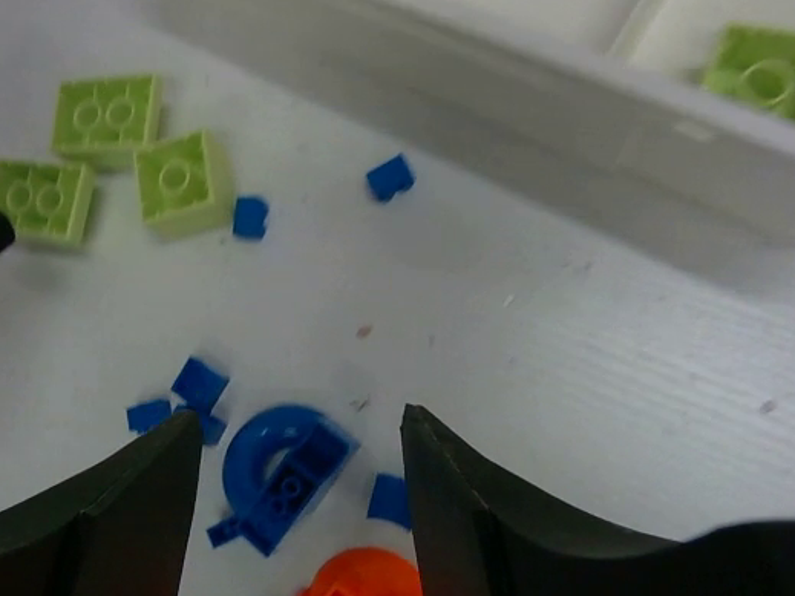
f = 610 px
(1) Compute the lateral displacement of the small blue brick at 391,178 from the center of the fingertips.
Solution: 0.031 metres to the right
(2) The lime-green brick at 187,192, left of the hand or right of it?
Solution: Left
(3) The small blue brick at 391,178 — depth?
Solution: 0.221 metres
(4) Along the approach vector, what's the offset from the TCP to the lime-green brick at 187,192?
Solution: 0.111 metres
